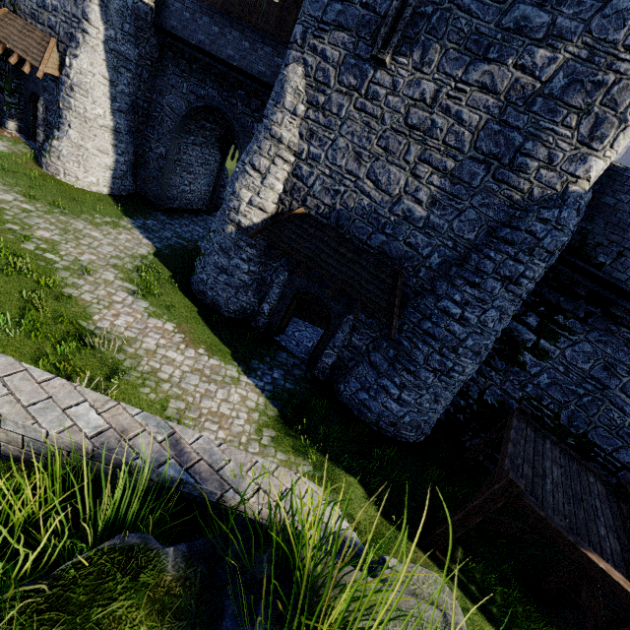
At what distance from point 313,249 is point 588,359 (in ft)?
31.0

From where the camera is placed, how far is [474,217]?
29.7 feet

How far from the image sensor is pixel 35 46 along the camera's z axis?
49.2 ft

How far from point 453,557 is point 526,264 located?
314 inches

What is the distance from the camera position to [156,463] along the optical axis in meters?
2.69

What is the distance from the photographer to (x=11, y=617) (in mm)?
1528

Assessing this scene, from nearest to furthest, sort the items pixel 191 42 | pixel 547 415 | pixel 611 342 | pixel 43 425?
1. pixel 43 425
2. pixel 611 342
3. pixel 547 415
4. pixel 191 42

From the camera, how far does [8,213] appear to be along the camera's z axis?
1241cm

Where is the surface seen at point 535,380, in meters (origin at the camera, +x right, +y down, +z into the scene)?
(7.57, 2.24, 10.80)

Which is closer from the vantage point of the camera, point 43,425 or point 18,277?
point 43,425

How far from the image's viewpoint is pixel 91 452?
2619 millimetres

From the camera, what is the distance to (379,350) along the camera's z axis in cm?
1112

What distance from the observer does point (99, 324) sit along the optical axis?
998 centimetres

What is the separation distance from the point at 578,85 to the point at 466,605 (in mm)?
12561

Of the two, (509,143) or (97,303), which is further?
(97,303)

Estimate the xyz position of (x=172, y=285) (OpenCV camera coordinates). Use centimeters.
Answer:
(-601, -123, 1332)

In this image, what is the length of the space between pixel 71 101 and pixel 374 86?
14843 mm

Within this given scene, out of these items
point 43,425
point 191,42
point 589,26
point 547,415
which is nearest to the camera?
point 43,425

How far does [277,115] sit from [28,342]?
1011 centimetres

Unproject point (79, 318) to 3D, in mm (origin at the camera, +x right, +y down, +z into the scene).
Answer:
(-7344, 107, 9812)

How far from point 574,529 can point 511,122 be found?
31.5ft

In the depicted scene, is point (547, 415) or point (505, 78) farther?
point (547, 415)

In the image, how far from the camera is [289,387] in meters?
11.2
